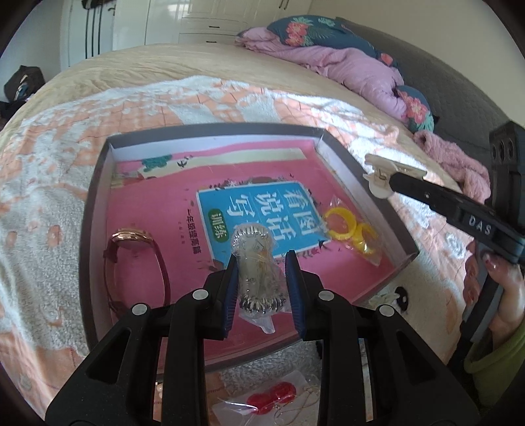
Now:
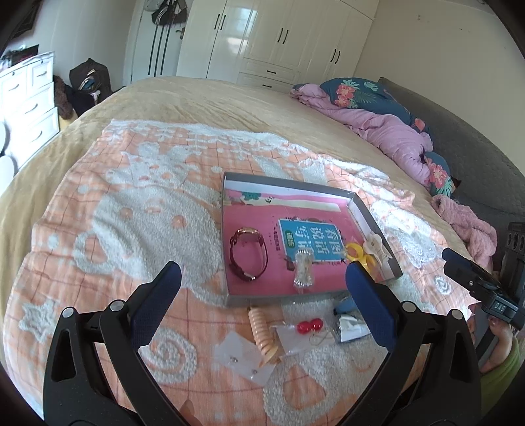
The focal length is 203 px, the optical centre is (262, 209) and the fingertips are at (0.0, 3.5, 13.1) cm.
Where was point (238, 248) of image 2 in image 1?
[127, 265]
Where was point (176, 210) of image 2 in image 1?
[52, 218]
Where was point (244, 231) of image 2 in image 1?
[122, 238]
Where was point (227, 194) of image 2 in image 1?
[119, 170]
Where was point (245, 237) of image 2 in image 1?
[132, 244]
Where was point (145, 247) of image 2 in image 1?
[22, 290]
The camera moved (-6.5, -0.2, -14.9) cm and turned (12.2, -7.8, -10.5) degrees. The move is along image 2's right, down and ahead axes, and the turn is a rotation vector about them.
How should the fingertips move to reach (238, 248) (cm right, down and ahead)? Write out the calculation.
Match in image 1: (127, 265)
Lens distortion: too large to triangulate
Estimated depth ≈ 28.5 cm
Right of the camera = (x − centre x) × depth / focal length = (238 − 262) × 28.5 / 203 = -3.4 cm
Down from the camera = (y − centre y) × depth / focal length = (248 − 209) × 28.5 / 203 = 5.5 cm
Offset = (right, down, depth) − fingertips = (-3.4, 5.5, 28.5) − (0.0, 3.5, 13.1) = (-3.4, 2.0, 15.4) cm
Would closing now pinch that exact spot? no
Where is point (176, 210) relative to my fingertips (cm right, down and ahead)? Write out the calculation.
Match in image 1: (52, 218)
Lens distortion: too large to triangulate
Estimated depth ≈ 29.9 cm
Right of the camera ≈ -13.6 cm
Down from the camera ≈ 0.2 cm
Offset = (right, down, depth) − fingertips = (-13.6, 0.2, 29.9) − (0.0, 3.5, 13.1) = (-13.6, -3.3, 16.8) cm
Would closing now pinch that exact spot? no
